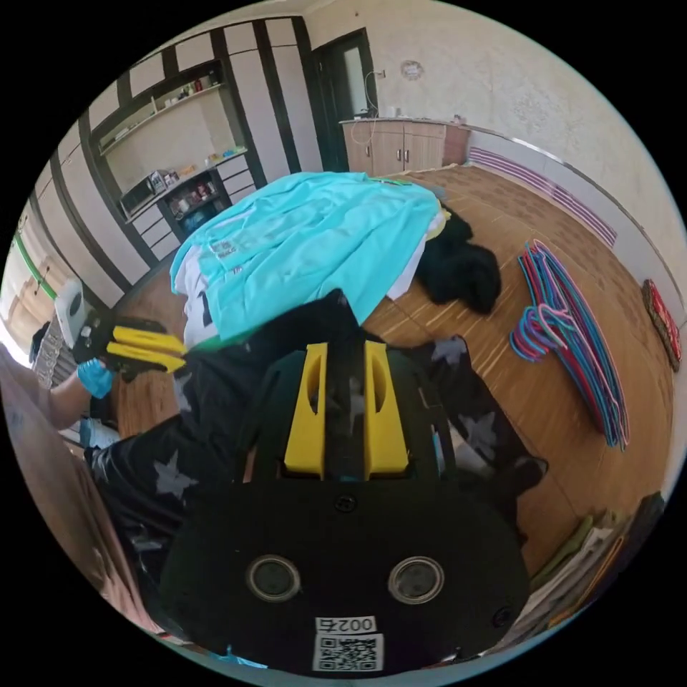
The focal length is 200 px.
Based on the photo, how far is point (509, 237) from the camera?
462mm

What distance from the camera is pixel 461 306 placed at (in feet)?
1.104

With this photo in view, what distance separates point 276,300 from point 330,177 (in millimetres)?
513

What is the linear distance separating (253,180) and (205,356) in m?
2.933

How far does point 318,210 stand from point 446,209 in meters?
0.369

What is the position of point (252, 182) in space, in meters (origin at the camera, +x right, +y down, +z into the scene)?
(-1.223, -2.155, 1.933)

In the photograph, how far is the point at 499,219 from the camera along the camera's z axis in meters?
0.530

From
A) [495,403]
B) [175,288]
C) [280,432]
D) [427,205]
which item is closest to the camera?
[280,432]

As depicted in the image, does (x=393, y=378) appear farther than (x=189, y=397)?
No

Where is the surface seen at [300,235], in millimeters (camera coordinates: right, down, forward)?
(-89, -222, 359)

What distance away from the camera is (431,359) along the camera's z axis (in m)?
0.272

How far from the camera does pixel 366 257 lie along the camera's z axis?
302mm

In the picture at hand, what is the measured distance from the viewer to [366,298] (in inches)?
12.42

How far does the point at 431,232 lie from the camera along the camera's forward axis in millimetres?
350

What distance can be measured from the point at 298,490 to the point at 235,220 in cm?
67.3

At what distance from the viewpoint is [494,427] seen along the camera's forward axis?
219 mm

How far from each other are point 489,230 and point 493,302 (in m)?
0.406

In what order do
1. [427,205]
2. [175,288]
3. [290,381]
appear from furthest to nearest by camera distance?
[175,288]
[427,205]
[290,381]

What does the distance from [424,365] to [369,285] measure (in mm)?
151

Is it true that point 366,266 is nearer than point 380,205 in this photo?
Yes

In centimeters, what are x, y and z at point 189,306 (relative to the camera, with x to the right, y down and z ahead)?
(-39.7, -10.0, 41.2)

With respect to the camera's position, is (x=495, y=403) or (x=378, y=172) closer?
(x=495, y=403)

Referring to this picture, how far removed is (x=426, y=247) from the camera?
0.352 meters
